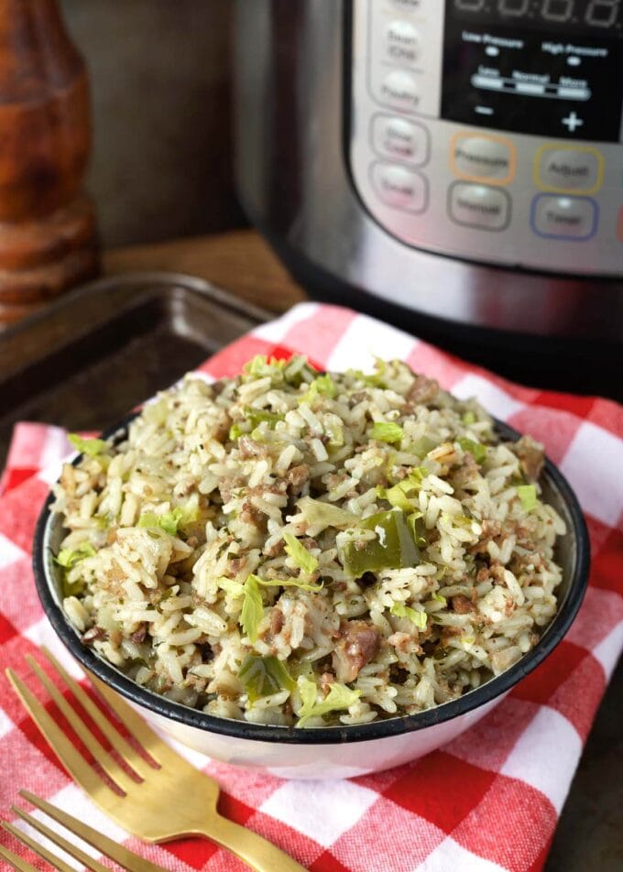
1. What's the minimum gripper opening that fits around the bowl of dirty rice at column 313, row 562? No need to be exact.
0.15 metres wide.
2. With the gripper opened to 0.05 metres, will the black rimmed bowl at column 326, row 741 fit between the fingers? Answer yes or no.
No.
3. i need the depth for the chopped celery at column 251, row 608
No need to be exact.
Depth: 0.45 metres.
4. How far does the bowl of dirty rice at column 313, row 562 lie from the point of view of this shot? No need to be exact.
Roughly 0.45 metres.
